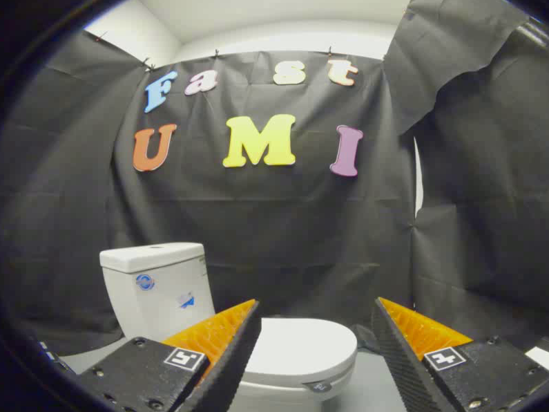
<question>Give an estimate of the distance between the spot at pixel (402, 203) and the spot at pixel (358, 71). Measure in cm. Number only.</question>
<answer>102.6</answer>
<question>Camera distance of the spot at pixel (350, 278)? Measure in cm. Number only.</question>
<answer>109.8</answer>
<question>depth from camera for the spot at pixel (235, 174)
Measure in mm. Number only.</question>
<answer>1165</answer>
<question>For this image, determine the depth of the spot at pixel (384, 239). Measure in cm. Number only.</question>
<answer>104.1</answer>
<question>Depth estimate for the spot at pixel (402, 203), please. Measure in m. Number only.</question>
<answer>0.995</answer>
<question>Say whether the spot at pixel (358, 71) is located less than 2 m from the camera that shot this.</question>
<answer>yes</answer>
